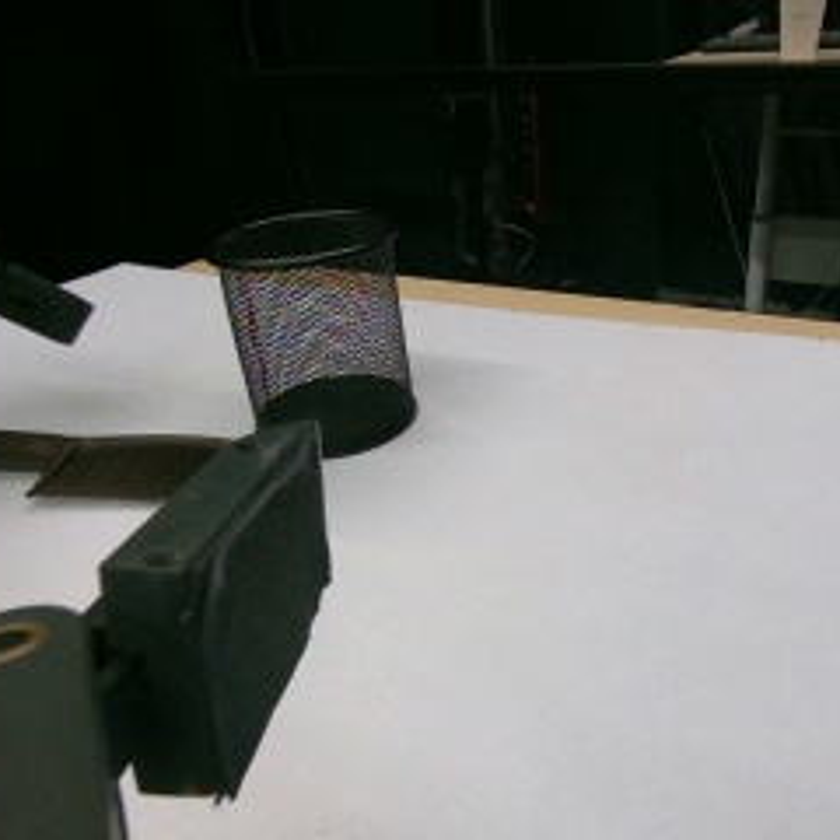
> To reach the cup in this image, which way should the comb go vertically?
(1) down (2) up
(2)
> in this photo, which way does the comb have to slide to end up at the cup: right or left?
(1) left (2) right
(2)
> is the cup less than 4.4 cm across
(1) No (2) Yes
(1)
